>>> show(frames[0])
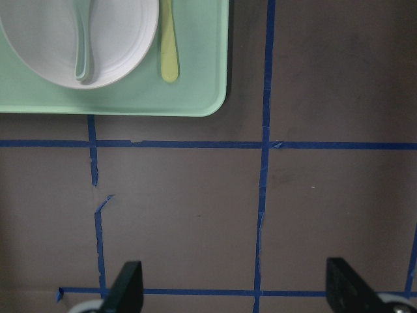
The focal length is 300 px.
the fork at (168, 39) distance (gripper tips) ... 31.9cm.
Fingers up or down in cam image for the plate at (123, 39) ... Up.
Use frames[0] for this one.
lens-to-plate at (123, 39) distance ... 39.0cm.
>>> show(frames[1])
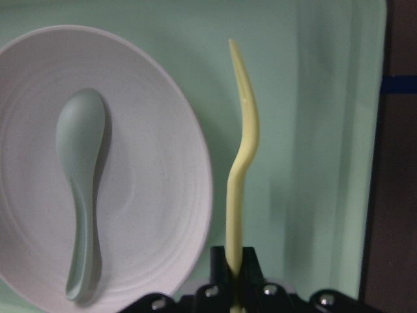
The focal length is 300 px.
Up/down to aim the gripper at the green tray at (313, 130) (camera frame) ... Up.
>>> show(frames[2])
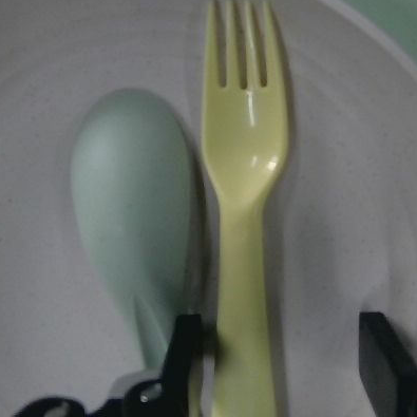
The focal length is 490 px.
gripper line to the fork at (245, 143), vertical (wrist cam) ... Up by 6.6cm.
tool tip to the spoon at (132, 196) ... 6.9cm.
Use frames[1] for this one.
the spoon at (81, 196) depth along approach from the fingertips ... 5.2cm.
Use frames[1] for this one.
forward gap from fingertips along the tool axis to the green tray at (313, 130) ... 2.6cm.
